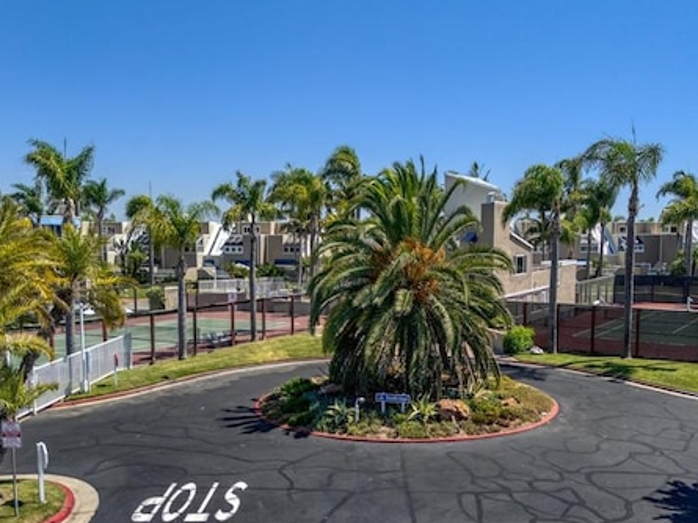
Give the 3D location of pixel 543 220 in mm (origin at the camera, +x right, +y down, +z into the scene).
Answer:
(9876, -2064, 33637)

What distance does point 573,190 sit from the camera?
3332 centimetres

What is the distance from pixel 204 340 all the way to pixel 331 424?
69.3 feet

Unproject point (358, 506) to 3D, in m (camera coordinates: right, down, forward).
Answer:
(0.20, 5.29, 14.23)

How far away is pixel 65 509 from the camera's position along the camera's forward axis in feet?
47.1

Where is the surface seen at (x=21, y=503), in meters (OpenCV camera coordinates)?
(-7.01, 5.20, 14.65)

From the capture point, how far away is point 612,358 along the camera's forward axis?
31.6 m

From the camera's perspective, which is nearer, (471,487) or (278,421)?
(471,487)

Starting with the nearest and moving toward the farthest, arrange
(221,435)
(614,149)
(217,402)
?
(221,435)
(217,402)
(614,149)

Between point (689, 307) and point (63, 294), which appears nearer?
point (63, 294)

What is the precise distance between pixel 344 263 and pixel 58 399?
440 inches

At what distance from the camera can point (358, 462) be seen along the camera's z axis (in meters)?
17.1

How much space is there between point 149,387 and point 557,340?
2039 cm

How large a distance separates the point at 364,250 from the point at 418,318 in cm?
299

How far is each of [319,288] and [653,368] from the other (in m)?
16.6

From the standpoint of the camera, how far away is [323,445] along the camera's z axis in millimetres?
18644

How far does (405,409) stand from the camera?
2088cm

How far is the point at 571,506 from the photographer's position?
14.0 metres

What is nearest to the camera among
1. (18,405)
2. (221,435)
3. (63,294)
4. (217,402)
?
(18,405)

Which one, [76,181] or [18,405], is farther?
[76,181]

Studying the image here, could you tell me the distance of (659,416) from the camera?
21.0 metres

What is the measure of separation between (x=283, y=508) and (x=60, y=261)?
24.6 feet

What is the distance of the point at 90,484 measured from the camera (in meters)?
16.0
